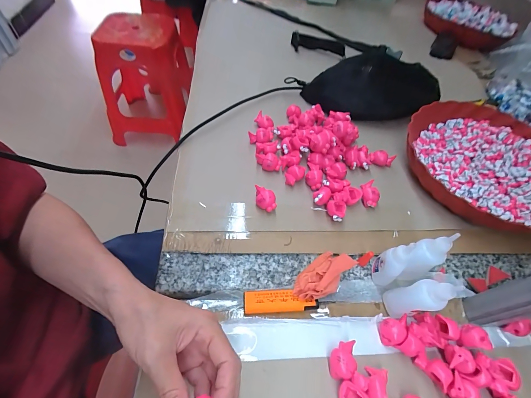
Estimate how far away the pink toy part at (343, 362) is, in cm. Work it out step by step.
Opposite edges: (342, 341), (342, 380)
Real span ~ 3.7 cm
Span in the image = 380 - 341 = 39 px
Focal length ~ 270 px
Distance = focal length * real span / span in the image = 270 * 3.7 / 39 = 25.6 cm
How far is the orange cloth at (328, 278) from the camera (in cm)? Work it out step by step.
Opposite edges: (341, 254), (305, 299)
Real span ~ 6.5 cm
Span in the image = sqrt((341 - 305)**2 + (299 - 254)**2) = 58 px
Distance = focal length * real span / span in the image = 270 * 6.5 / 58 = 30.3 cm
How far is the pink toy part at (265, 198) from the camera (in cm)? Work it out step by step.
Opposite edges: (255, 184), (270, 212)
Real span ~ 4.1 cm
Span in the image = sqrt((270 - 255)**2 + (212 - 184)**2) = 32 px
Distance = focal length * real span / span in the image = 270 * 4.1 / 32 = 34.6 cm
